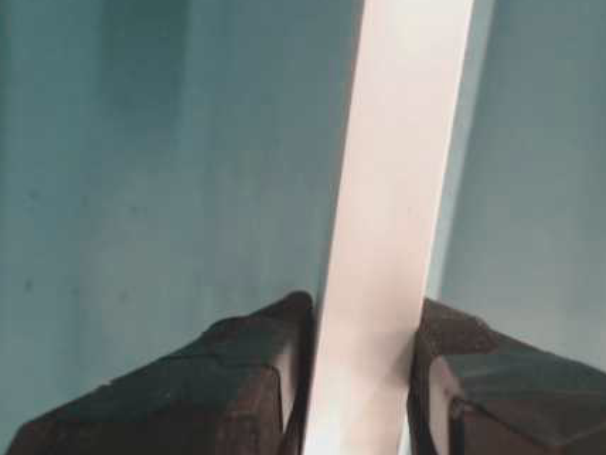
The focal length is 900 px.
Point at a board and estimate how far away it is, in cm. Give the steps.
Location: (409, 136)
Edge pixels: (332, 237), (430, 250)
Span in the image = sqrt((430 - 332)^2 + (250 - 237)^2) = 99 px
Physical span ≈ 1.5 cm
Depth = focal length * physical span / span in the image = 900 * 1.5 / 99 = 13.6 cm
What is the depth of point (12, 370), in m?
0.386
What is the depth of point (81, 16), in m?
0.354
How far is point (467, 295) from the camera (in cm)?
38.2
